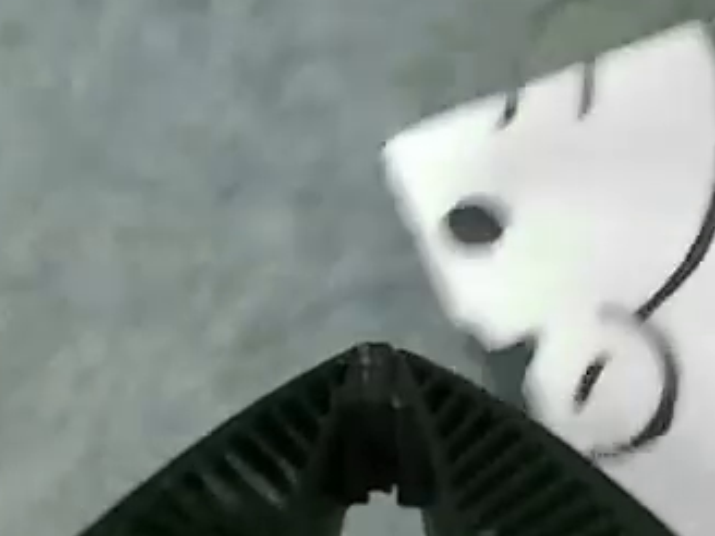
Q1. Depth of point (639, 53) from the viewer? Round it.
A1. About 7 in from the camera.

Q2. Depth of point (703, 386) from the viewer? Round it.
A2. About 7 in from the camera.

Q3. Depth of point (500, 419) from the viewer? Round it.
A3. About 4 in from the camera.

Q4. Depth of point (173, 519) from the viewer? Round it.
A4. About 4 in from the camera.

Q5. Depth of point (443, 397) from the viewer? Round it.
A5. About 5 in from the camera.

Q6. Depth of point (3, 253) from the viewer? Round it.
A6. About 7 in from the camera.

